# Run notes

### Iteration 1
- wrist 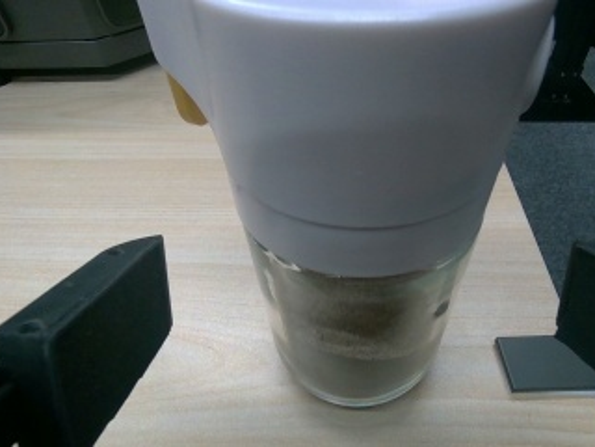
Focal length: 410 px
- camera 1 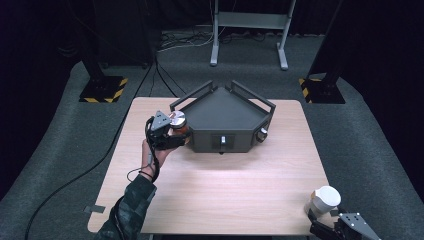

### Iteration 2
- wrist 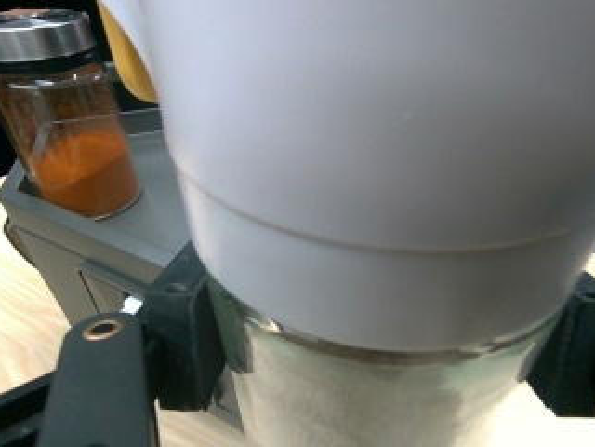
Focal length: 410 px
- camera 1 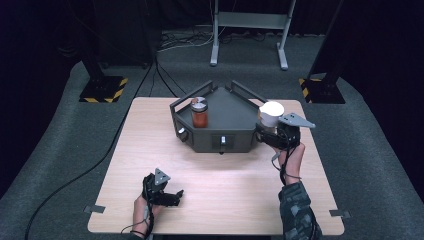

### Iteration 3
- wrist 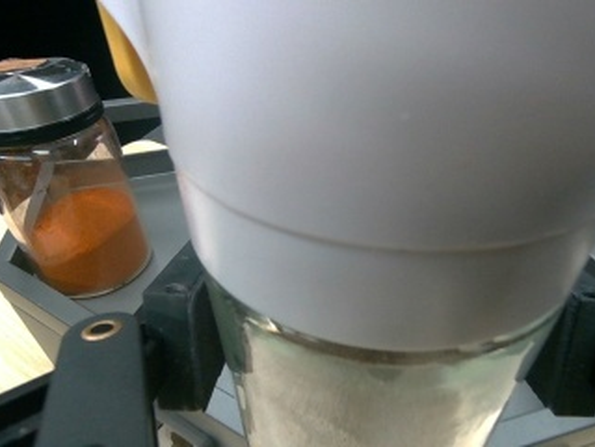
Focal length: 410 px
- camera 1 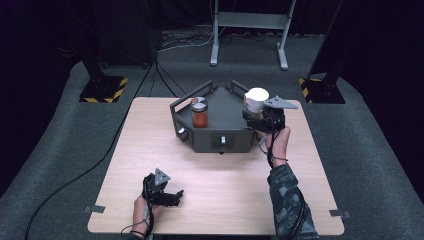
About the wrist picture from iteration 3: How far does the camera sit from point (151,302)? 7.3 centimeters.
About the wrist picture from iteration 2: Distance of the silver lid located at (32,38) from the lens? 20.4 centimeters.
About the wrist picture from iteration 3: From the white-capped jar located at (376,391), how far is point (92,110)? 18.7 centimeters.
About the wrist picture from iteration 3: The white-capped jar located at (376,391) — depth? 6.4 centimeters.
